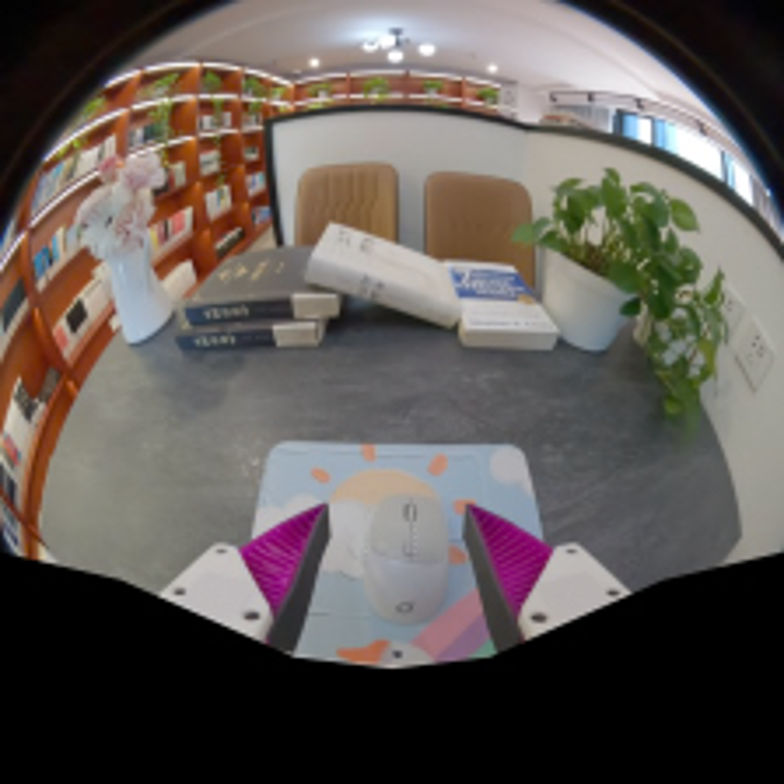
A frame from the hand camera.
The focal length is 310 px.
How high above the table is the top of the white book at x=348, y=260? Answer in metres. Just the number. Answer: 0.107
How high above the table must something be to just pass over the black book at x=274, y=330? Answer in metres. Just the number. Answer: 0.034
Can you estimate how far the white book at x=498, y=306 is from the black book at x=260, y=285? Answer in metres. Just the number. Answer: 0.340
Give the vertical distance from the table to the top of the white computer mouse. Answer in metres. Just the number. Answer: 0.039
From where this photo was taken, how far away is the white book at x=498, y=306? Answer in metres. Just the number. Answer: 0.413
